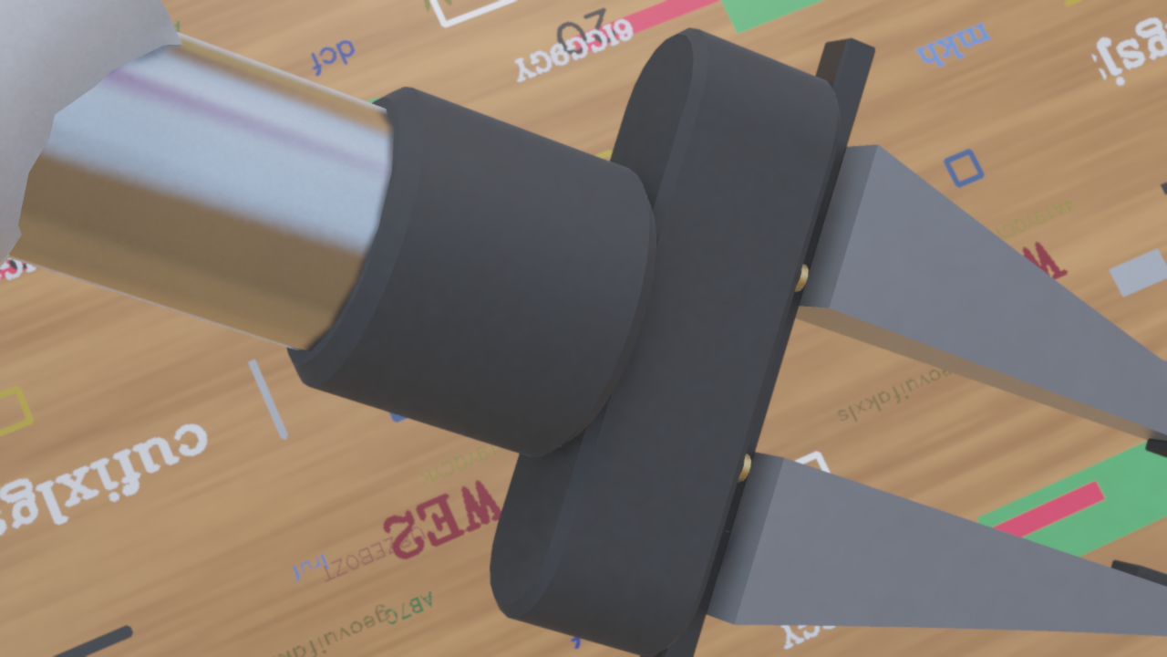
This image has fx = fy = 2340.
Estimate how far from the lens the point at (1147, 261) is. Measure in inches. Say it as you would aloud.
Thirty inches
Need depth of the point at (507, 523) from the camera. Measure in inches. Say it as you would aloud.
Sixteen inches
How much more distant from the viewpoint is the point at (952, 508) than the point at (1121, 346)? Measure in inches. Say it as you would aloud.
Twelve inches
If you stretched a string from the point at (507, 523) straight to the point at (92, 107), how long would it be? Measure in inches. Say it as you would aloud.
Four inches
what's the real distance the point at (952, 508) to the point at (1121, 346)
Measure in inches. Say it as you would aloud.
Twelve inches
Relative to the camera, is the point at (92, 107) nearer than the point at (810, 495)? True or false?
True
